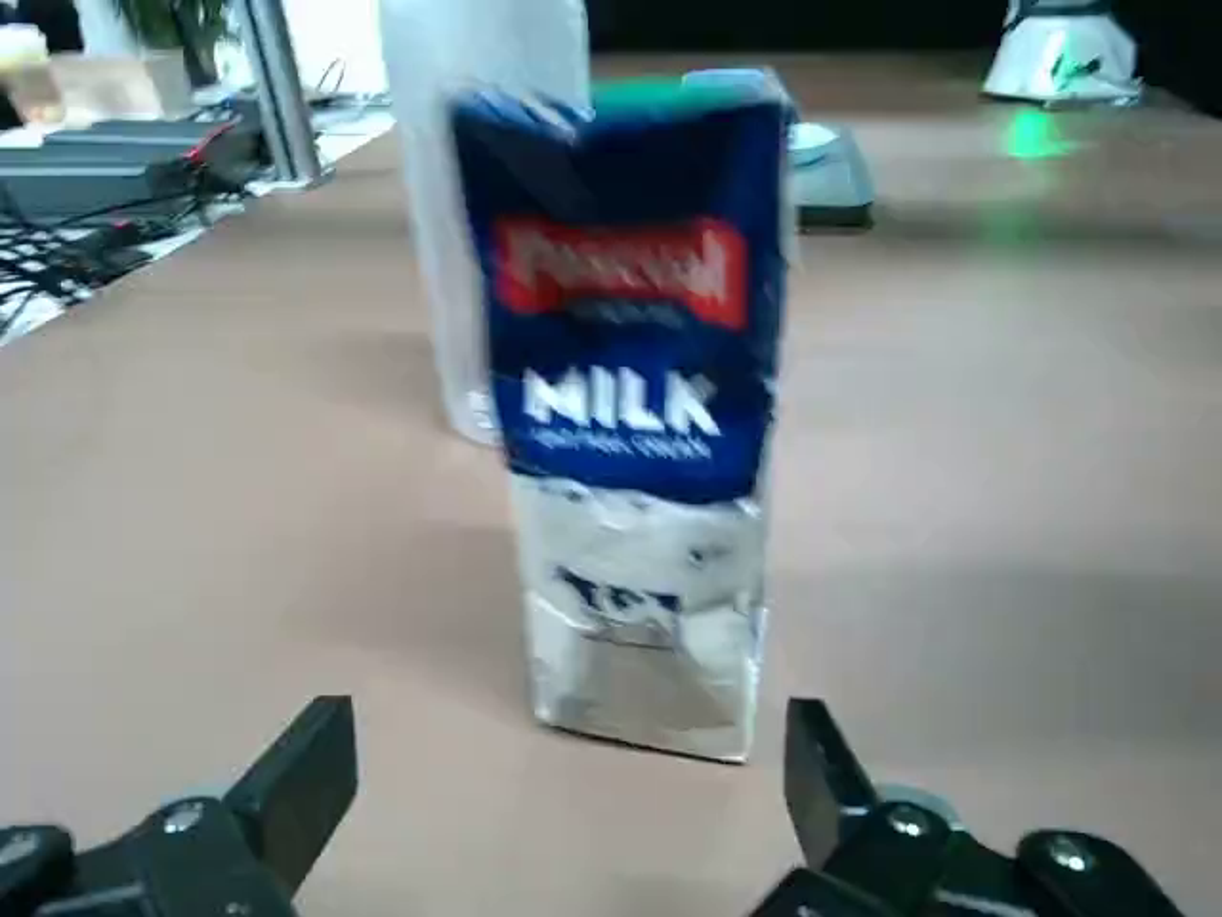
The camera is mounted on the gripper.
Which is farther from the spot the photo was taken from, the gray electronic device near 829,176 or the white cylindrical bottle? The gray electronic device lies farther out.
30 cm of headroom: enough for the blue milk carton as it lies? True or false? true
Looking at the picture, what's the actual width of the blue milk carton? About 6.9 cm.
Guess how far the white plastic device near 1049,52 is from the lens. Roughly 106.4 cm from the viewpoint.
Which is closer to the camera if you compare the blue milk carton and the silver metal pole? Pretty sure it's the blue milk carton.
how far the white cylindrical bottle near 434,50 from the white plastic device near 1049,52 ~112.3 cm
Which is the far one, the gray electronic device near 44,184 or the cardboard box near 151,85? The cardboard box is the farther one.
